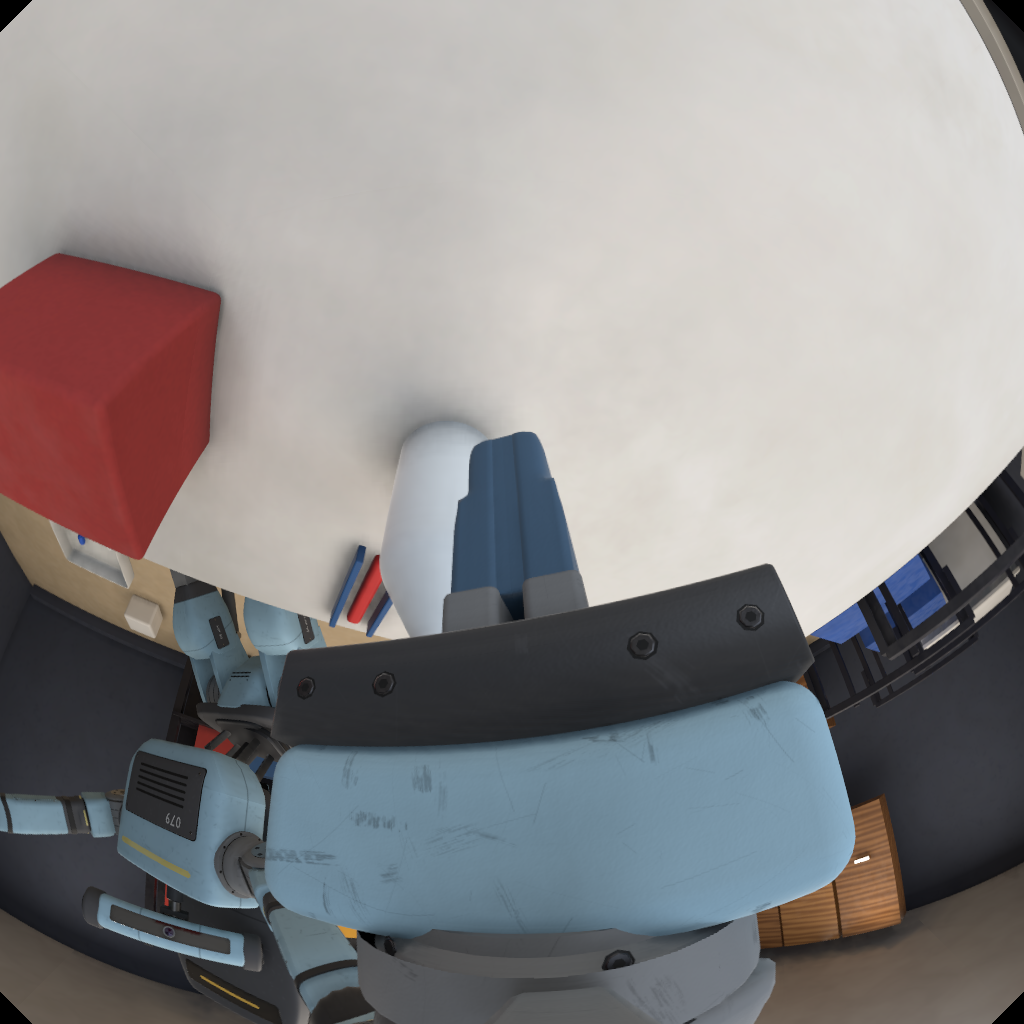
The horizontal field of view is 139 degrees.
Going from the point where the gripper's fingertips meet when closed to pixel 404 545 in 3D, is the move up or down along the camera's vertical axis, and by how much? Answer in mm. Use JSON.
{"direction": "down", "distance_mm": 27}

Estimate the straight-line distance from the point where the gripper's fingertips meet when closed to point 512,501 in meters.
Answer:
0.03

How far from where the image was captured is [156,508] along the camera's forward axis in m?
0.21

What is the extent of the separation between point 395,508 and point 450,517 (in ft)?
0.13

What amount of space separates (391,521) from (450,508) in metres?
0.04

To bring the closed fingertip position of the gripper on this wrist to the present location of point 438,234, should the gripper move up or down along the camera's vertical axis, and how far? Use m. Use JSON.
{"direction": "up", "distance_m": 0.149}

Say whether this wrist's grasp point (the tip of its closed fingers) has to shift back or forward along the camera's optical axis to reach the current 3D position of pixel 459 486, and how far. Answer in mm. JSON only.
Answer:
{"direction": "forward", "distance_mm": 122}

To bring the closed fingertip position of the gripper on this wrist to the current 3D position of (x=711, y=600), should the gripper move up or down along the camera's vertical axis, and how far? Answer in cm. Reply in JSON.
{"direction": "down", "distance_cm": 2.3}

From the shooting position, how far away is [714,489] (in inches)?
14.33

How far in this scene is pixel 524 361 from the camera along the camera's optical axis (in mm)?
267

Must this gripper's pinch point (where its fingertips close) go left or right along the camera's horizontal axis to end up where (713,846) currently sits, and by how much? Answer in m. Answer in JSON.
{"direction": "right", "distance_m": 0.023}

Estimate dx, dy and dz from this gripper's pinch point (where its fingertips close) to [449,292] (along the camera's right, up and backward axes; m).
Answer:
(-0.040, 0.123, -0.099)

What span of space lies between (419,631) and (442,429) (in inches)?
5.68

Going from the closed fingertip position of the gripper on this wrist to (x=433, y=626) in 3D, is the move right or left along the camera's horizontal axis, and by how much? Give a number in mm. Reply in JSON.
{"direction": "left", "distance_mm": 42}

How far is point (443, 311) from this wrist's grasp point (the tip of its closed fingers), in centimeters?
16.3

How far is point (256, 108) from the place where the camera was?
125 mm

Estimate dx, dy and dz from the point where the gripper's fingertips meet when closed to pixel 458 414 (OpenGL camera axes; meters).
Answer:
(-0.040, 0.060, -0.164)

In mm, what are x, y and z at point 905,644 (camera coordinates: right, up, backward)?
(758, -255, -534)

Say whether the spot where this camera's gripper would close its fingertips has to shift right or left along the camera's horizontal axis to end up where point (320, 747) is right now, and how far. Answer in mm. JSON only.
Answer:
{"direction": "left", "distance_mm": 36}

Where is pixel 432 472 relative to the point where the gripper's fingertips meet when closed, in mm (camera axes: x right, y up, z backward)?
(-51, 15, -127)
